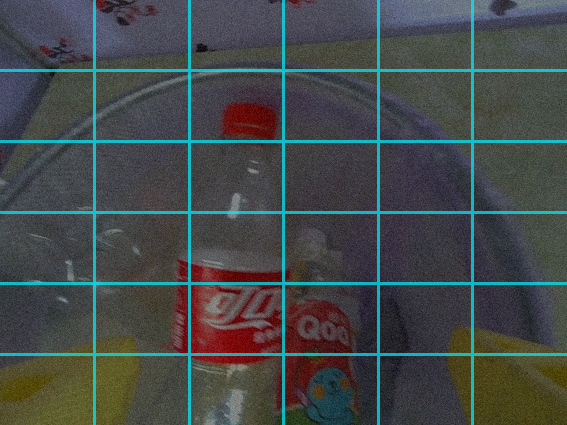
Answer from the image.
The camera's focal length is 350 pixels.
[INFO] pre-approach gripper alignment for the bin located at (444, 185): 55 millimeters right, 29 millimeters up.
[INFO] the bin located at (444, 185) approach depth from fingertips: 47 millimeters.
